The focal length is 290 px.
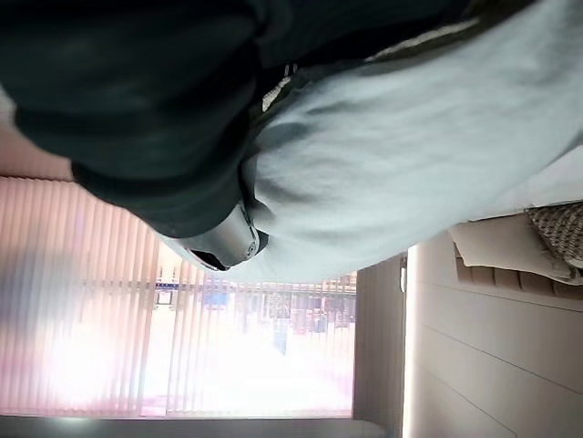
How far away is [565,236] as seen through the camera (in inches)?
40.02

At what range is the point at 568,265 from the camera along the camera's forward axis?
3.436ft

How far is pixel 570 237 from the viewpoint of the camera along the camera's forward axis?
3.271 ft

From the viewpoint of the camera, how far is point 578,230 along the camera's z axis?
0.968 metres
